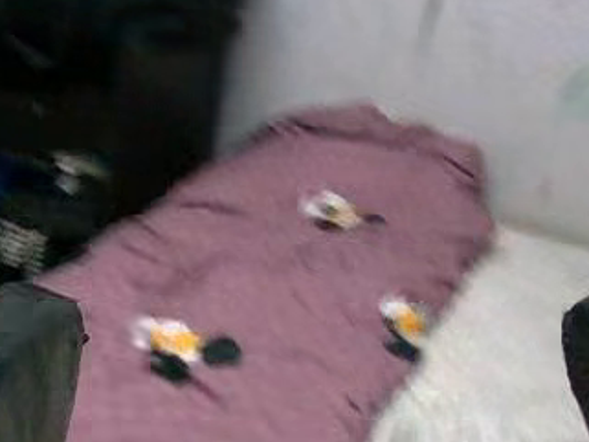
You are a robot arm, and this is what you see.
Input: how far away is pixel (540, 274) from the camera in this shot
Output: 1.116 m
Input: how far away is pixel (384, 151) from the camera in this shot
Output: 1.252 m
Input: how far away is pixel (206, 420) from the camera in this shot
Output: 0.666 m
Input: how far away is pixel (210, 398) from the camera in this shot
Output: 0.698 m
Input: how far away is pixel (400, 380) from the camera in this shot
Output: 0.796 m
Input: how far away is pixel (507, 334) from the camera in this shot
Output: 0.934 m
